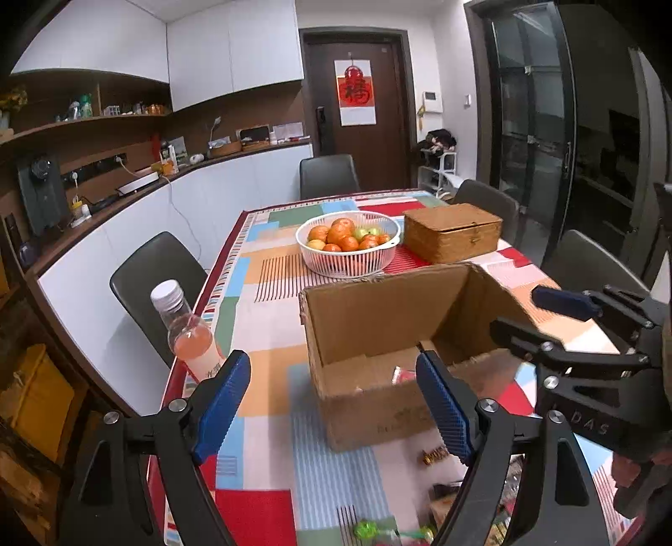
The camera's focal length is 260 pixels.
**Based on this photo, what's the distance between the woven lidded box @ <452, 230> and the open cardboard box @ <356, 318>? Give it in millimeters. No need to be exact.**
Looks like 367 mm.

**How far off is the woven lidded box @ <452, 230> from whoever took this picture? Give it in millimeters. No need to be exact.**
It's about 545 mm away.

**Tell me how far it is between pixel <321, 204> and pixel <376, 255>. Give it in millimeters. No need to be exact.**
Best guess: 611 mm.

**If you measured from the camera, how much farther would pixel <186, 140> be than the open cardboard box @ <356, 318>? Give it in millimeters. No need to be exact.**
1371 mm behind.

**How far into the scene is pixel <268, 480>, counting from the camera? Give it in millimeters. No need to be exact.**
I'd estimate 242 mm.

